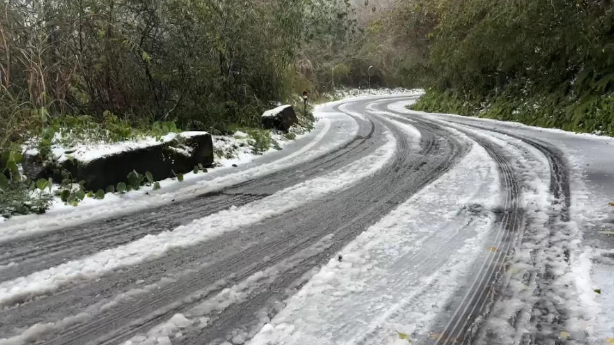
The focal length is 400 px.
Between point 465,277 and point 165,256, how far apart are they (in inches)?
77.0

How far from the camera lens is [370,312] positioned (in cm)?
205

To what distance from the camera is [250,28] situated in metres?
8.94

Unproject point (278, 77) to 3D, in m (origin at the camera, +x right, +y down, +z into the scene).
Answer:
(-0.77, -2.61, 10.95)

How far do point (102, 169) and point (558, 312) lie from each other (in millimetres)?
4191

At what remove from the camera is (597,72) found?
385 inches

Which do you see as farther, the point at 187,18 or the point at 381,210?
the point at 187,18

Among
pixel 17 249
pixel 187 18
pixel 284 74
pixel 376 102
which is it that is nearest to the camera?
pixel 17 249

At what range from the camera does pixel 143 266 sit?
102 inches

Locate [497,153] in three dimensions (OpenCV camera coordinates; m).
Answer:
(3.18, -0.32, 6.68)

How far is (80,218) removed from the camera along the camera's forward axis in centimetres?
348

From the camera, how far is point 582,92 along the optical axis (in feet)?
33.4

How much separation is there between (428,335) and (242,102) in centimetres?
857

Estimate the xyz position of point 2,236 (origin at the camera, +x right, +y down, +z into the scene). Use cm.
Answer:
(-233, 49, 305)

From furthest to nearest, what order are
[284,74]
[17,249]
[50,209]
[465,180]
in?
[284,74], [465,180], [50,209], [17,249]

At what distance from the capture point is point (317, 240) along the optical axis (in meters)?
3.05

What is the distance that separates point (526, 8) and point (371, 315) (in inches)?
389

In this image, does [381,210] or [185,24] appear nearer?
[381,210]

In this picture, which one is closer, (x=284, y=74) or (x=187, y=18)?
(x=187, y=18)

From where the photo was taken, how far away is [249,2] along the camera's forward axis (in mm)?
8594

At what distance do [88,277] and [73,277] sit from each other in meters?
0.08

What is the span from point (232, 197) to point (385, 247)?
1.93m

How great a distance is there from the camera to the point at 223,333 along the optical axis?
189cm
